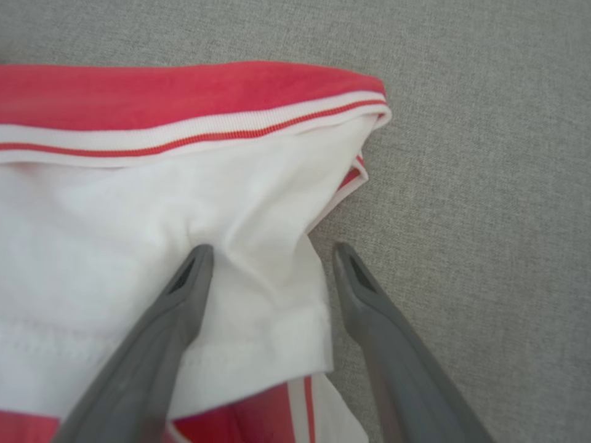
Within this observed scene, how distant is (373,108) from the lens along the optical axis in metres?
0.10

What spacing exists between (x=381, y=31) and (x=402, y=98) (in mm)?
41

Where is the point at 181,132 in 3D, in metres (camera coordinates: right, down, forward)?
(-0.040, -0.031, 0.104)

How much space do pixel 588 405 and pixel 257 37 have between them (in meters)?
0.21

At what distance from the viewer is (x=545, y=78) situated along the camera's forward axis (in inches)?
5.83

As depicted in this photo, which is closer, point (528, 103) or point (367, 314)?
point (367, 314)

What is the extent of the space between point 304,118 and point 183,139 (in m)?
0.04

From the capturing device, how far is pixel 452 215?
0.422 feet

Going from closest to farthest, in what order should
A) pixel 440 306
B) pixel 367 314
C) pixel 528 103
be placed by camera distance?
pixel 367 314
pixel 440 306
pixel 528 103

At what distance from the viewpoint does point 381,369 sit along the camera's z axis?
6.9 cm

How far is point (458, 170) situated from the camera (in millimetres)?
133

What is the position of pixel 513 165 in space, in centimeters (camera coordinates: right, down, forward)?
(9.6, -2.5, 13.5)

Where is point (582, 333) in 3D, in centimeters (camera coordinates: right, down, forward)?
(11.5, 4.5, 12.0)

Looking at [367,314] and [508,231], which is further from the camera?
[508,231]

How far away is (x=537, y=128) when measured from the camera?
140mm

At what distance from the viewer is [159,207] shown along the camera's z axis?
98 millimetres

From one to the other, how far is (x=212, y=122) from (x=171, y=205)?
0.03 metres

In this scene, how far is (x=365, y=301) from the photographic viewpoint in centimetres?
8.2

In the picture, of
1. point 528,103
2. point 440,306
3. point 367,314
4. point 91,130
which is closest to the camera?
point 367,314

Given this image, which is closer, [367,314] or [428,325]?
[367,314]

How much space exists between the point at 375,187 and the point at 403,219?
1.8cm

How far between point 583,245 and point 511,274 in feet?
0.12

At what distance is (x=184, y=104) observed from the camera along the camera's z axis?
108mm
